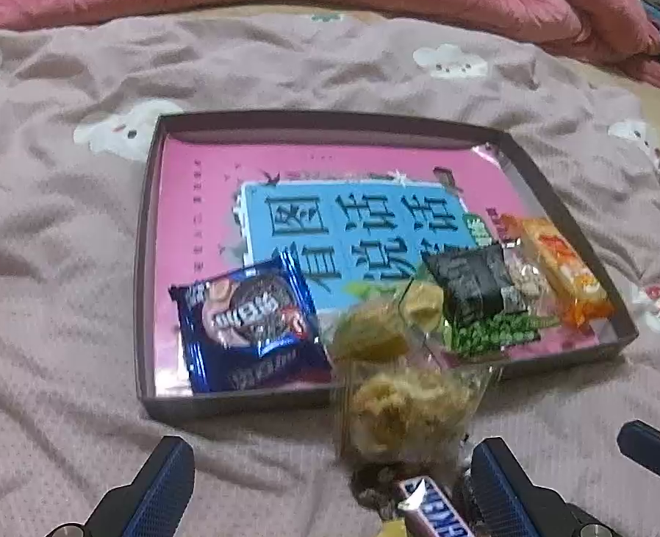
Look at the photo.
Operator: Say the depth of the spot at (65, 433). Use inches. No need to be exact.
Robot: Around 6 inches
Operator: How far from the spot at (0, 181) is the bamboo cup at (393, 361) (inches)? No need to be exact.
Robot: No bamboo cup in view
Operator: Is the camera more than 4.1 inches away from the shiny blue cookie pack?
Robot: Yes
